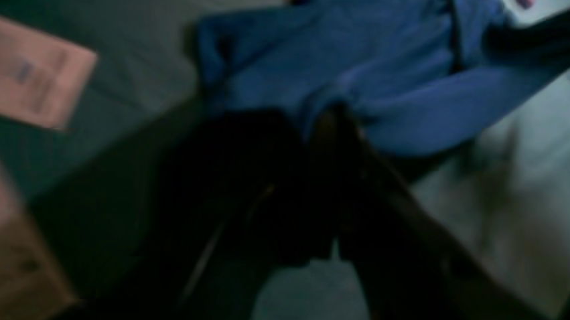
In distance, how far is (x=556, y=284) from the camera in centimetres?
43.2

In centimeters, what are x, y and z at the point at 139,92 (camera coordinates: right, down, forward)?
(-11.0, -5.2, 28.9)

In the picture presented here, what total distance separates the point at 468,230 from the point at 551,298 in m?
0.153

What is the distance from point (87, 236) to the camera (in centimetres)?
24.0

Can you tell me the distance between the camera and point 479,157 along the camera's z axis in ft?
1.482

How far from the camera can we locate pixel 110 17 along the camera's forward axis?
0.302m

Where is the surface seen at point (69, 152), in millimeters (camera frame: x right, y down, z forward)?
(-142, -5, 254)

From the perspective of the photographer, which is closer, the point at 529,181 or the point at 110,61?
the point at 110,61

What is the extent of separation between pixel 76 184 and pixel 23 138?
43 millimetres

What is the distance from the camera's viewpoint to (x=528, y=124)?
537mm

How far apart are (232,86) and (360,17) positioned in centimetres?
19.3

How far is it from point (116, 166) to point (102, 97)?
0.177 feet

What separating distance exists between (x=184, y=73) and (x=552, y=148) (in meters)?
0.567

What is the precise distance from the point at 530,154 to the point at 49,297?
1.905ft

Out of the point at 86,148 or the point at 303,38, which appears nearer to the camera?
the point at 86,148

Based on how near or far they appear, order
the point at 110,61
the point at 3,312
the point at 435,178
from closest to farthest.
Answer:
1. the point at 3,312
2. the point at 110,61
3. the point at 435,178

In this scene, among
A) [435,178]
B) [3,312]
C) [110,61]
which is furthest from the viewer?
[435,178]

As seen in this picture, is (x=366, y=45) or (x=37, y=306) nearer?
(x=37, y=306)

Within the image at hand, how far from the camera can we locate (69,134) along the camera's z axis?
258 mm

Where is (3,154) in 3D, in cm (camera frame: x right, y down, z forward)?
(-17.2, -0.4, 23.8)

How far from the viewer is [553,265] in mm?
443

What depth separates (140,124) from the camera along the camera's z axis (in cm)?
28.1

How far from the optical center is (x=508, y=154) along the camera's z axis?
48.4 cm
